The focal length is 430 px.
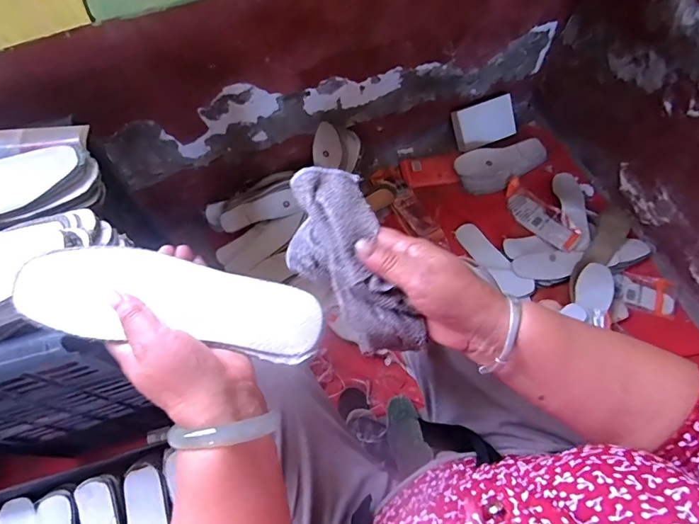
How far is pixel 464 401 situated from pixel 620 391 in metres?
0.186

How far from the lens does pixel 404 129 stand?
3.615 ft

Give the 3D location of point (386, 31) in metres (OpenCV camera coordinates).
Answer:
(0.070, -0.439, 0.825)

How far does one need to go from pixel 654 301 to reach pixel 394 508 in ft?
2.701

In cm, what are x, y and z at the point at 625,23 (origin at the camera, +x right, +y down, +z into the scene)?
(55.5, -48.1, 87.0)

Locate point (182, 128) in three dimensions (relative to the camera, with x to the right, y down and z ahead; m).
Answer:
(-0.318, -0.254, 0.826)

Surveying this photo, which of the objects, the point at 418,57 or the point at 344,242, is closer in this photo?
the point at 344,242

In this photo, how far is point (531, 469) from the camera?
299mm

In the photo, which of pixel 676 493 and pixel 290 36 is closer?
pixel 676 493

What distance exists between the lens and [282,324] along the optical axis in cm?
33.6

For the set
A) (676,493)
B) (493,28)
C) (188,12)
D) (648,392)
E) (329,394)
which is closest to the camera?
(676,493)

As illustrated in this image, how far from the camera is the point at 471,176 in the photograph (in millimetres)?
1064

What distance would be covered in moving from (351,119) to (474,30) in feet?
1.039

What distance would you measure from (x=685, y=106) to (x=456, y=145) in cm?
48.3

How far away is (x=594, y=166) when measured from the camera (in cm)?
105.8

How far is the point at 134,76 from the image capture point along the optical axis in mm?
711

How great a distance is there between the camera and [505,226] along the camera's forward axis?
102.0 centimetres

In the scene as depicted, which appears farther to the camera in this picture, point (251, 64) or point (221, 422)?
point (251, 64)

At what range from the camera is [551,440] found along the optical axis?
41.3cm

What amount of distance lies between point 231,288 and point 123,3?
52.6cm

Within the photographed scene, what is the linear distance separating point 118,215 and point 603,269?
935 millimetres

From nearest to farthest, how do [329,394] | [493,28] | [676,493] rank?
1. [676,493]
2. [329,394]
3. [493,28]

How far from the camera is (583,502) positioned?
25.4 centimetres
